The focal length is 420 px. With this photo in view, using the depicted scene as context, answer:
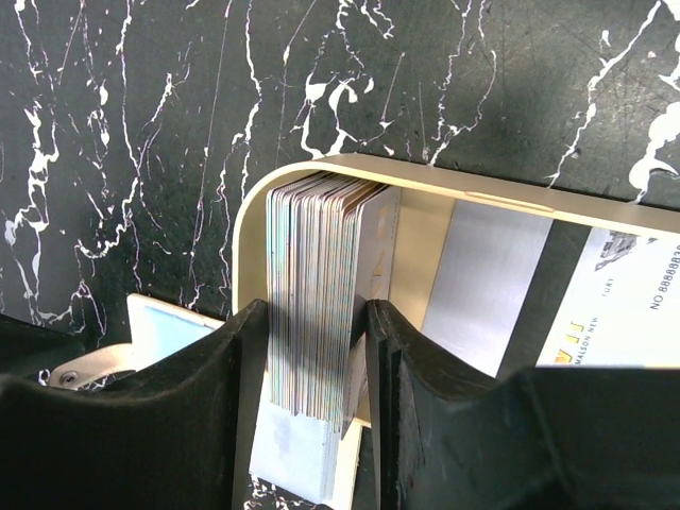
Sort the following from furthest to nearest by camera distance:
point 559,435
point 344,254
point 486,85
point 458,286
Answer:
point 458,286, point 486,85, point 344,254, point 559,435

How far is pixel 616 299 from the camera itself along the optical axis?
0.153m

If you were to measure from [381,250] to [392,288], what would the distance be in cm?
3.9

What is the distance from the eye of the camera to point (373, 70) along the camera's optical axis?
0.164m

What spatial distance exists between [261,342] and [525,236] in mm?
108

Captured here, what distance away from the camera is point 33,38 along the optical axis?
0.226m

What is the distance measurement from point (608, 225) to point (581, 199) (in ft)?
0.101

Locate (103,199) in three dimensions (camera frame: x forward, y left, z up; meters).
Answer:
(0.246, 0.140, 0.035)

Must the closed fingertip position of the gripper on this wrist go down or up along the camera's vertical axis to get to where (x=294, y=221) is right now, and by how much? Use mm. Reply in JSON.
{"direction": "up", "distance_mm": 28}

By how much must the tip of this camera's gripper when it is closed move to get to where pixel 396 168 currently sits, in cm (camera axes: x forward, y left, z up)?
(0.2, -2.8, 5.0)

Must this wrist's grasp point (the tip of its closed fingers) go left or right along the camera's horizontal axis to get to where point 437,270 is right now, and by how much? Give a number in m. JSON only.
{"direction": "right", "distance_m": 0.050}

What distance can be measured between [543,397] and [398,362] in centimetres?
5.4

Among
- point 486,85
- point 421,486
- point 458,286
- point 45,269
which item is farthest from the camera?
point 45,269

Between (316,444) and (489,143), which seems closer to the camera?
(489,143)

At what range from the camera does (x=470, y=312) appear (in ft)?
0.593

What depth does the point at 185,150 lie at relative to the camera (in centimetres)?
21.1

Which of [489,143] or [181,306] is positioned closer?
[489,143]

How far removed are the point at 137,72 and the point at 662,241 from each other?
23.8 centimetres

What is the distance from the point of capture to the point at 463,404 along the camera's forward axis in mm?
45

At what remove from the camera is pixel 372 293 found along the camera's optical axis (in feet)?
0.508

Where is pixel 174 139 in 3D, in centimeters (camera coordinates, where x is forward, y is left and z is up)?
(21.2, 8.5, 6.1)

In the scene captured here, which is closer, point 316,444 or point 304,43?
point 304,43

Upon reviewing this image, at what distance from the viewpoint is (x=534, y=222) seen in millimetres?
159

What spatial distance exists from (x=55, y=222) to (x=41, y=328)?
75mm

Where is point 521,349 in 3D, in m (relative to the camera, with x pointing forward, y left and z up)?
(0.178, -0.077, -0.038)

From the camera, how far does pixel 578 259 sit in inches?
6.19

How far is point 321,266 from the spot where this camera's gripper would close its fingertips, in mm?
24
